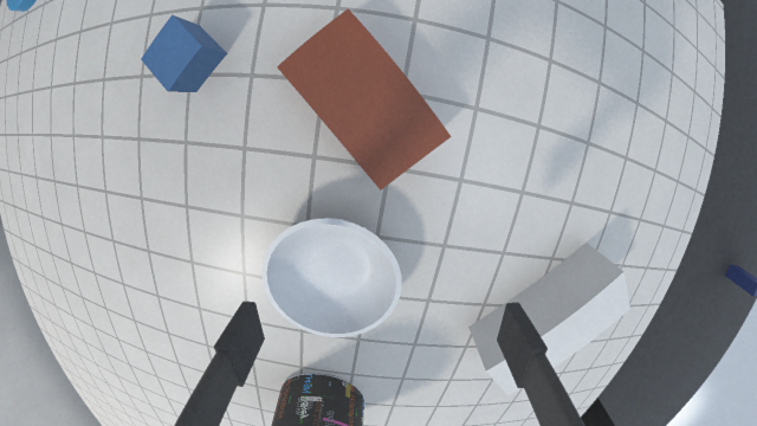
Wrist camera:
To line the gripper up with the cube seen at (x=182, y=56), it should move 98 millimetres left and 115 millimetres up.
The end effector points straight at the block seen at (x=364, y=98) after shifting 7 millimetres left and 85 millimetres up.
For the fingers to line up with the bowl seen at (x=331, y=277), the hand should shift 31 millimetres left.
The sideways correction needed to align the end effector with the spot at (x=341, y=149) is 22 millimetres left.
Relative to the fingertips, the closer of the spot at (x=66, y=227) and the block seen at (x=560, y=311) is the block seen at (x=560, y=311).
